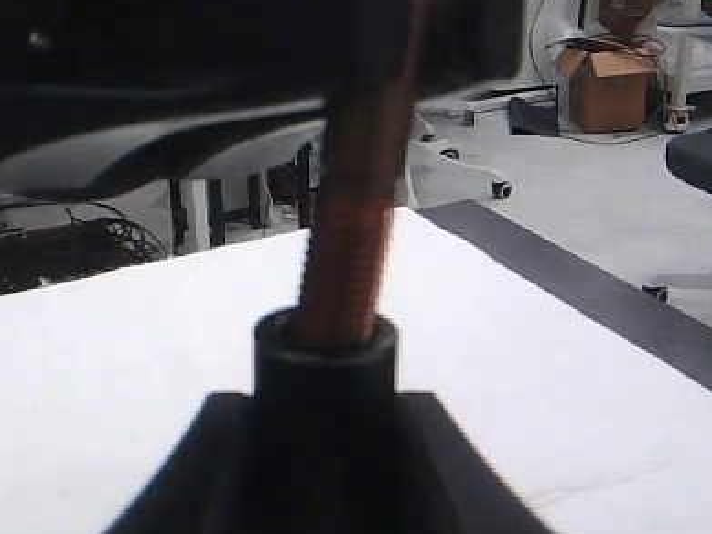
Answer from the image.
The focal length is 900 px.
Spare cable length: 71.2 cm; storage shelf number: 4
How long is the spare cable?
71.2 cm
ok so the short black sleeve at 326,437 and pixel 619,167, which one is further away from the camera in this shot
The farther one is pixel 619,167.
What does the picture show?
A close-up of a reddish-brown threaded rod at the mouth of a black sleeve, over a white tabletop with a cluttered room behind.
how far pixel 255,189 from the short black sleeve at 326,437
The distance is about 270 cm.
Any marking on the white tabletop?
Yes, there is a faint line or crease toward the lower right.
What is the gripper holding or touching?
A reddish-brown threaded rod
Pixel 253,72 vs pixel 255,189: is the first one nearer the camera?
Yes
